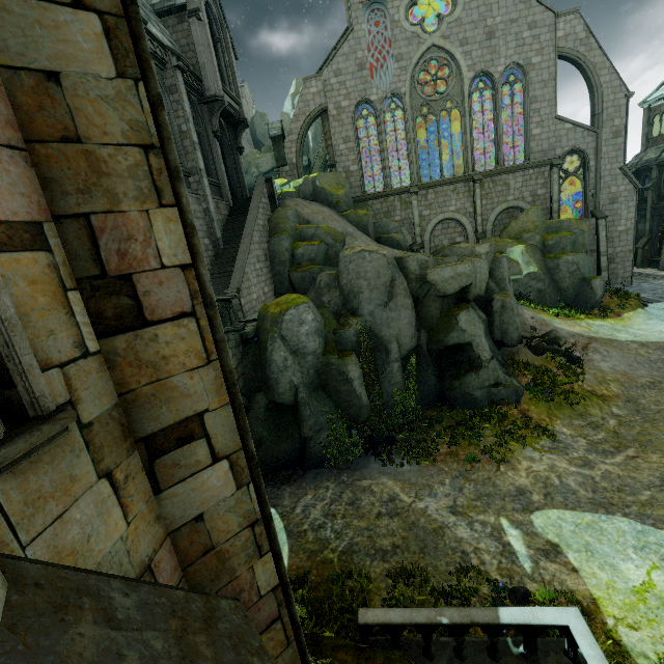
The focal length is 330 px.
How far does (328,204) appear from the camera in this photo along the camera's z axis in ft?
81.5

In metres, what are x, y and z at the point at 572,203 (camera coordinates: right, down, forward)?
(20.75, -11.07, 28.69)

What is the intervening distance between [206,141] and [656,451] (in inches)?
995

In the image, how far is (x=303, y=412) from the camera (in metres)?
12.9

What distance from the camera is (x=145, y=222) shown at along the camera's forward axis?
2646mm

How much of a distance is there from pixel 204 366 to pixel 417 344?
13.6 metres

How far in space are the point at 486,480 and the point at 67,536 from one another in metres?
12.5

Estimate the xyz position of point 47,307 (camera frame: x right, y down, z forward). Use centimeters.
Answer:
(-187, -16, 218)

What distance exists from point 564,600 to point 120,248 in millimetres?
10829

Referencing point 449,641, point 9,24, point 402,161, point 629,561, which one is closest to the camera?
point 9,24

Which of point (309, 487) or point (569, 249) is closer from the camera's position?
point (309, 487)

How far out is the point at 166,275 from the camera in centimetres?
278

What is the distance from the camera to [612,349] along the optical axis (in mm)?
18516

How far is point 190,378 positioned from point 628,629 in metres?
10.0

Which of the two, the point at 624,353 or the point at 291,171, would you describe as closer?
the point at 624,353

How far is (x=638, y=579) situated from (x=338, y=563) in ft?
23.3

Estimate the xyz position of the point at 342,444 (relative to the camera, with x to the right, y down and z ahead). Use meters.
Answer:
(0.45, 4.62, 13.62)

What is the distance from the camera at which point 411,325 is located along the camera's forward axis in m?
15.0

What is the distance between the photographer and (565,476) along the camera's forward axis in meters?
11.1

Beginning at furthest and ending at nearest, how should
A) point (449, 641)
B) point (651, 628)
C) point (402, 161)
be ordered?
point (402, 161) > point (651, 628) > point (449, 641)

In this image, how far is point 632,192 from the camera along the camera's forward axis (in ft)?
83.9

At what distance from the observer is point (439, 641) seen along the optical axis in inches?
244

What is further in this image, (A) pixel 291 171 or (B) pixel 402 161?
(B) pixel 402 161
